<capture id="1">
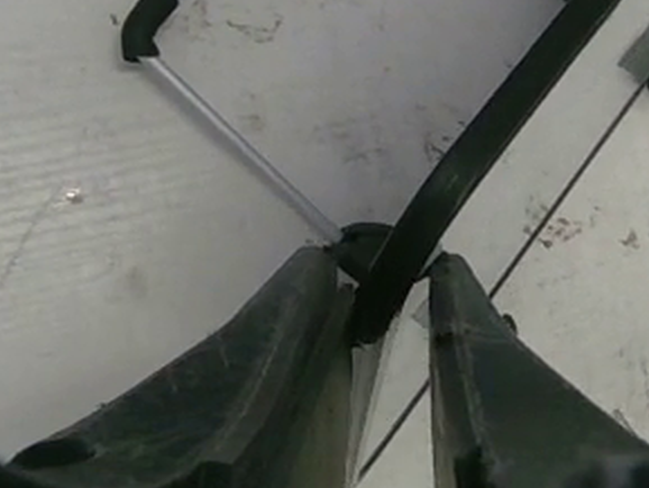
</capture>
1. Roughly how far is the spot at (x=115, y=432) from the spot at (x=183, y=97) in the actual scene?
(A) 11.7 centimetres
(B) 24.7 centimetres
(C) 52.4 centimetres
B
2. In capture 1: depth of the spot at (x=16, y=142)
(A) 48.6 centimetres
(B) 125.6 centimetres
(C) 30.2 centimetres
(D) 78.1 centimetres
C
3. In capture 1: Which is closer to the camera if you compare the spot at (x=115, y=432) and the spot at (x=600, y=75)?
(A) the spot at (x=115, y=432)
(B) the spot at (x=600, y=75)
A
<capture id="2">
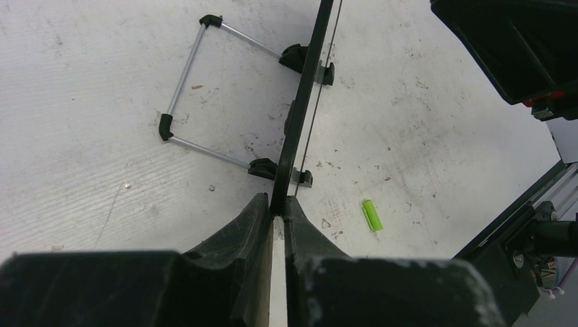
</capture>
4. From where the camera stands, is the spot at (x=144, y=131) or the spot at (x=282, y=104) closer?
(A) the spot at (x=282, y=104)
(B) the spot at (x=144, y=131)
B
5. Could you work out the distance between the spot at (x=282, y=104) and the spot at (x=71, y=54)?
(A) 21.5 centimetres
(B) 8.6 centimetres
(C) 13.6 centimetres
A
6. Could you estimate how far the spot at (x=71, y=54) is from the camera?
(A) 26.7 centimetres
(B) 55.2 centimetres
A
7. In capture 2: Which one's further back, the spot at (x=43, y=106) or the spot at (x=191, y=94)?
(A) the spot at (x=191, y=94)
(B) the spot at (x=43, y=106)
A
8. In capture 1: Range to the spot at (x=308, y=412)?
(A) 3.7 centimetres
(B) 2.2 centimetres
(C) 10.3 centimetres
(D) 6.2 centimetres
C
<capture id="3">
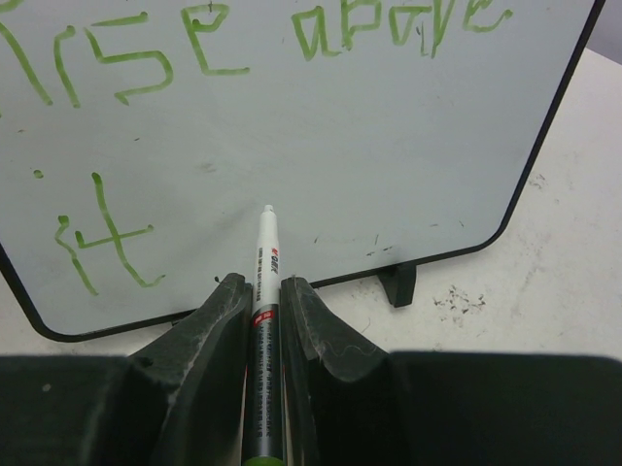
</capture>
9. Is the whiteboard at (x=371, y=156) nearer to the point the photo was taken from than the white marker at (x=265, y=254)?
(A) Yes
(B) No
B
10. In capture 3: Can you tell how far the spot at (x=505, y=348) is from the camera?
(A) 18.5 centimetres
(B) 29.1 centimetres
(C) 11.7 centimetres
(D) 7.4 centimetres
B
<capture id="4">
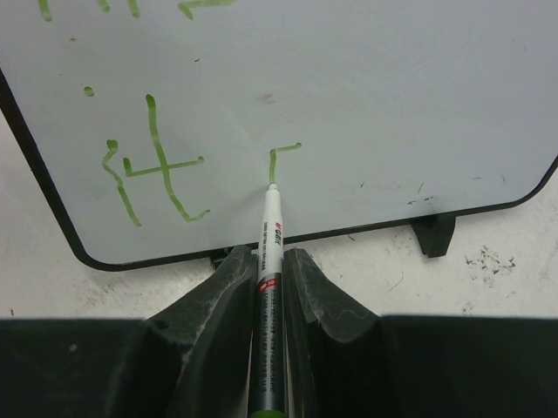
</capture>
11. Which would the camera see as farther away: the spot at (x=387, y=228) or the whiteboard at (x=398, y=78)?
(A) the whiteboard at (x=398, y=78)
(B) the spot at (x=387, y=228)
B
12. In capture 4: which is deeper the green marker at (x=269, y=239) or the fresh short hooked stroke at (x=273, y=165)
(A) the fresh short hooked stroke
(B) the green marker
A
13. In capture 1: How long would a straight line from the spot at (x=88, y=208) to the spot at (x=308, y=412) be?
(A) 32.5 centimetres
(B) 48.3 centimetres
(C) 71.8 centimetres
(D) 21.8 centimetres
D
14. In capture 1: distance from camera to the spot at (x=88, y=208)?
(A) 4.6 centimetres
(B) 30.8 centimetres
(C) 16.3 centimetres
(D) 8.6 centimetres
B
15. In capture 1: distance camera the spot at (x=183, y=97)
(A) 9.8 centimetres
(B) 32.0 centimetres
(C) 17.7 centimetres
B
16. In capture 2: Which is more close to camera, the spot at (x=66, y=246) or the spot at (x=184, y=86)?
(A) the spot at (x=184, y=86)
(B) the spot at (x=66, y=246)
B
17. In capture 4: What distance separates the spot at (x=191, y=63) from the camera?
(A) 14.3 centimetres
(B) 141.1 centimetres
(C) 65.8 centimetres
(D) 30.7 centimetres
A
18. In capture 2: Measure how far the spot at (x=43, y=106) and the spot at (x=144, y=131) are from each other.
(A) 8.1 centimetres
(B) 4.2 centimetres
A
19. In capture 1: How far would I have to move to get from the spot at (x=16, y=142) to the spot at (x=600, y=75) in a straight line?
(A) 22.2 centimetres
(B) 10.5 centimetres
A
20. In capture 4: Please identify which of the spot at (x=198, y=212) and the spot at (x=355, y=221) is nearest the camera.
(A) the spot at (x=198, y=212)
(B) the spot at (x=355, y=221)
A
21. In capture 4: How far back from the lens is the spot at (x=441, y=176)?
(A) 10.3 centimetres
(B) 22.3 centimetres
B
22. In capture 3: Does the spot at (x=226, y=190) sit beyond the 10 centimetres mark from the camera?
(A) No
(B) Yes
B
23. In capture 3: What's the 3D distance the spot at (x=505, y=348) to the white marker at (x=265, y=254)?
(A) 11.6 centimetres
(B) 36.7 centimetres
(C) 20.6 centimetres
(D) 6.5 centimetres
C
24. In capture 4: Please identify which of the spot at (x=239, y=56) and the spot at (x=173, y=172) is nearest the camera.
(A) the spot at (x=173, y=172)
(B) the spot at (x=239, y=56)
B
